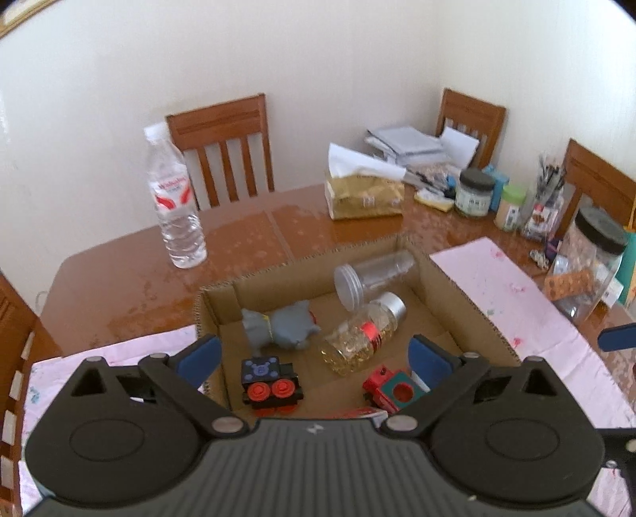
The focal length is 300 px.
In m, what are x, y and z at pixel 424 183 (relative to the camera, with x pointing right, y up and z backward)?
(0.237, 0.182, -0.592)

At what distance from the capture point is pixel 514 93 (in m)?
0.856

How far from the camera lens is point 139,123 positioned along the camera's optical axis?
88.6 centimetres

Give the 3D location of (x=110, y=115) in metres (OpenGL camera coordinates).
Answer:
(-0.772, 0.574, -0.811)

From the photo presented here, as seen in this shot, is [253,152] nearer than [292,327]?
No

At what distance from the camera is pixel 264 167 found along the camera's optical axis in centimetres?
115.7

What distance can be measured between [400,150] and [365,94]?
0.358 metres

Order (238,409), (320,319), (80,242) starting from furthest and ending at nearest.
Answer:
(80,242), (320,319), (238,409)

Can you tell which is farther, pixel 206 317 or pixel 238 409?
pixel 206 317

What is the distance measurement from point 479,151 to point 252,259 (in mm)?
1176

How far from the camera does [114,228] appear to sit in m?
1.076

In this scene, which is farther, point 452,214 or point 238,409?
point 452,214

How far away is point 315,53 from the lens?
38.60 inches

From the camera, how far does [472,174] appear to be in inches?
18.88

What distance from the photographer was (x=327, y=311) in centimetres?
34.3

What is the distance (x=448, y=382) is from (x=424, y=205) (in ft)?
1.721

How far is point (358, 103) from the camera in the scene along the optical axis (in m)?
1.186

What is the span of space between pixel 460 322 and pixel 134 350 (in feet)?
1.249

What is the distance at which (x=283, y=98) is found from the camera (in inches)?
41.79

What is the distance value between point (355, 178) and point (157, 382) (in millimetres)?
478

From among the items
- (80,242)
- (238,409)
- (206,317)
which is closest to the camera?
(238,409)

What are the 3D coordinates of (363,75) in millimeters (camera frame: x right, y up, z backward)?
(215, 853, -1105)

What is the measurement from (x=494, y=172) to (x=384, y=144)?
72.0 cm
